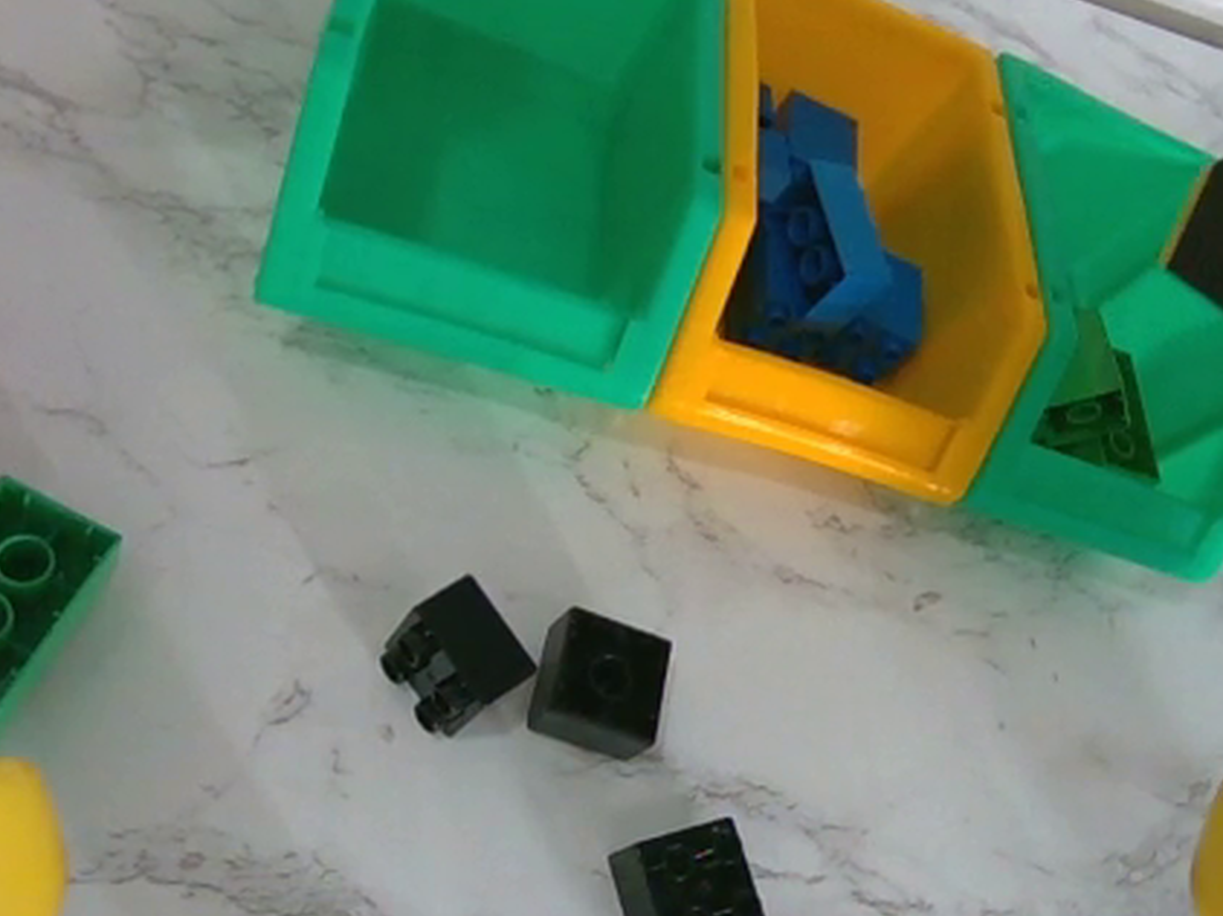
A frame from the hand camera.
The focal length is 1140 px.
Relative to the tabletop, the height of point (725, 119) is 0.079 metres.
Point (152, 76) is 0.000 metres above the tabletop.
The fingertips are 0.208 metres off the tabletop.
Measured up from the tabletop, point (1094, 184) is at 0.054 metres.
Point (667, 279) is 0.061 metres above the tabletop.
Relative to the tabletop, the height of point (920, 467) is 0.035 metres.
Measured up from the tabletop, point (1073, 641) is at 0.000 metres.
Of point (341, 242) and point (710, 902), point (710, 902) is lower.
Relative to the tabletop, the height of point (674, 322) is 0.053 metres.
